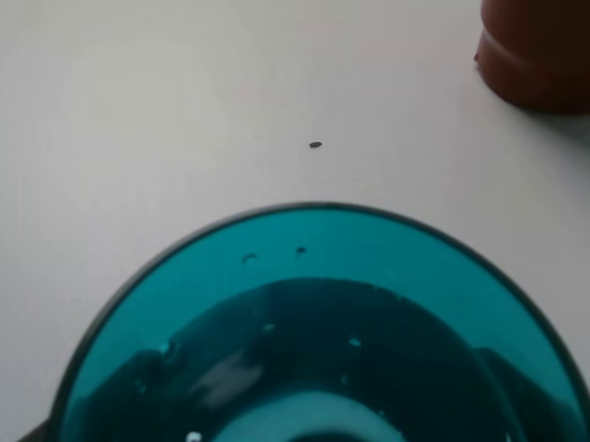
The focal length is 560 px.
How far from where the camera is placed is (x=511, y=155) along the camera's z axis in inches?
9.51

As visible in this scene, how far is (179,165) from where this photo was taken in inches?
9.21

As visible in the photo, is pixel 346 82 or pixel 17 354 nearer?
pixel 17 354

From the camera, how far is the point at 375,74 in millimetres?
269

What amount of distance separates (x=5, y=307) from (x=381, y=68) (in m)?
0.190

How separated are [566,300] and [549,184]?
0.054m

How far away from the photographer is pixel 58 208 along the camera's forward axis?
0.722 feet

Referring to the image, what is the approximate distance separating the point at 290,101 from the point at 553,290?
0.443 feet

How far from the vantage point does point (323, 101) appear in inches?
10.14

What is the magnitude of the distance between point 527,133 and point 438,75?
5.0 cm

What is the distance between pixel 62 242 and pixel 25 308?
0.092 ft

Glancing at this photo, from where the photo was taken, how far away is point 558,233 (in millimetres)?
219

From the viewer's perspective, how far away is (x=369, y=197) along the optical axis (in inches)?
8.93

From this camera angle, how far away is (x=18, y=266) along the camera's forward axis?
0.671 ft

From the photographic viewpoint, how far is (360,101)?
25.8cm

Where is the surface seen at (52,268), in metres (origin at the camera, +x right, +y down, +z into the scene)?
(-0.088, 0.017, 0.204)

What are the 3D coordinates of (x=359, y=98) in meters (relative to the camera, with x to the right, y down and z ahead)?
(0.029, -0.057, 0.259)

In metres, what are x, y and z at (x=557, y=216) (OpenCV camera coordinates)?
(0.103, -0.002, 0.224)

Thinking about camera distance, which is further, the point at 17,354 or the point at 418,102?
the point at 418,102

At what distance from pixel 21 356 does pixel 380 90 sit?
0.183 meters
